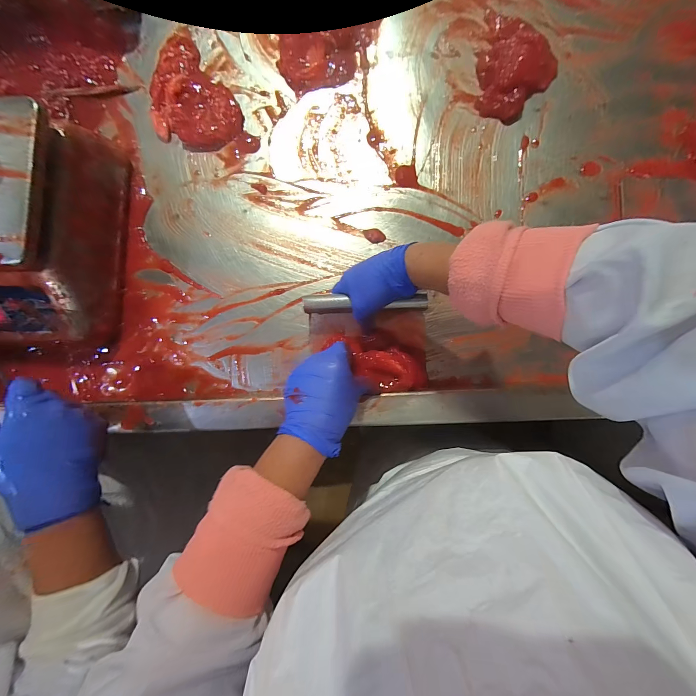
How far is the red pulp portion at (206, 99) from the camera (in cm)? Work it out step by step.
Opposite edges: (171, 35), (254, 152)
Physical size ~ 21.1 cm
Apparent size = sqrt((254 - 171)**2 + (152 - 35)**2) = 143 px
Focal length ~ 310 px
Depth = focal length * physical size / apparent size = 310 * 21.1 / 143 = 45.7 cm
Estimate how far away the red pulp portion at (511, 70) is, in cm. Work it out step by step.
Opposite edges: (508, 17), (508, 125)
Physical size ~ 15.4 cm
Apparent size = 125 - 17 = 108 px
Depth = focal length * physical size / apparent size = 310 * 15.4 / 108 = 44.2 cm
